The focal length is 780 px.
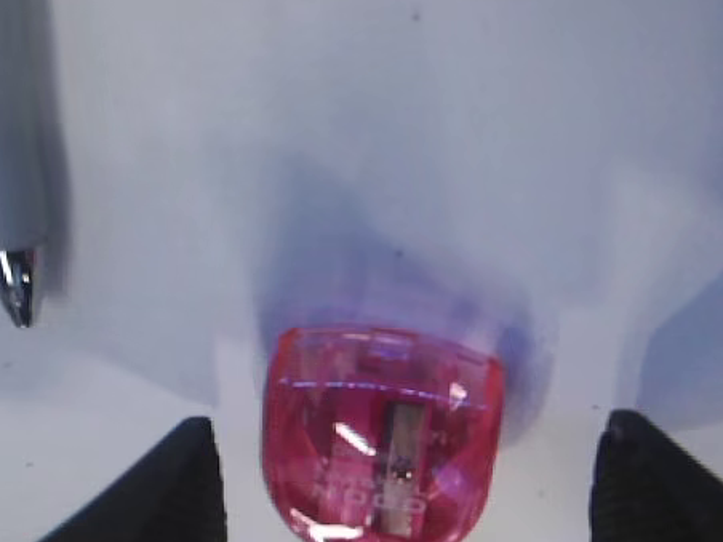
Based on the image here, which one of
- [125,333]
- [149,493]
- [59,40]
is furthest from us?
[125,333]

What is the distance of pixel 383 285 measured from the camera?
0.127 m

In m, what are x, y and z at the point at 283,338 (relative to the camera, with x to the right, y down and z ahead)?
(-0.012, 0.011, 0.126)

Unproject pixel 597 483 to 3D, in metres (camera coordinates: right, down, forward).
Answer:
(0.035, 0.032, 0.115)

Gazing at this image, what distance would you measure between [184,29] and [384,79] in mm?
29

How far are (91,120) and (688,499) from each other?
99mm

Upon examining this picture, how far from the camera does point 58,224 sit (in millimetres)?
134

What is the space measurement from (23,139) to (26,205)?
1.0 cm

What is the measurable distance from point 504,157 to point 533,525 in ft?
0.238

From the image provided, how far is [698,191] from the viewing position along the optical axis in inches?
4.30

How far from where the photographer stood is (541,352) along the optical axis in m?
0.127

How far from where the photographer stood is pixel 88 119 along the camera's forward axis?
4.86 inches

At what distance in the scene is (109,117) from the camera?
4.82 inches

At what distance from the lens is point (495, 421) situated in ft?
0.394

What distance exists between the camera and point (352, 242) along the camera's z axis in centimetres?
12.4

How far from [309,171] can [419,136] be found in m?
0.018

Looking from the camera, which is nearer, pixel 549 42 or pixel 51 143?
pixel 549 42

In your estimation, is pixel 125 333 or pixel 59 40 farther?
pixel 125 333

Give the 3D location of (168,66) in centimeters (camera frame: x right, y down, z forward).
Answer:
(-2.8, -3.0, 11.7)

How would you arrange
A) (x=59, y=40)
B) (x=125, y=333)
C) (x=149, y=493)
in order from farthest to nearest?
(x=125, y=333)
(x=59, y=40)
(x=149, y=493)

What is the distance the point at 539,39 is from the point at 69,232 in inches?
3.22

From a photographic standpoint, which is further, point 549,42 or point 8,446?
point 8,446

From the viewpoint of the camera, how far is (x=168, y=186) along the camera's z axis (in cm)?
12.6
